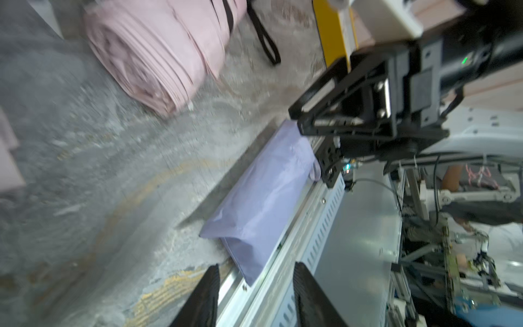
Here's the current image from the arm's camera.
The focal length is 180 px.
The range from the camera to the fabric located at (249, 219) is 15.6cm.
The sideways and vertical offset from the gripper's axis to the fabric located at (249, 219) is 0.6cm left and 2.0cm down.
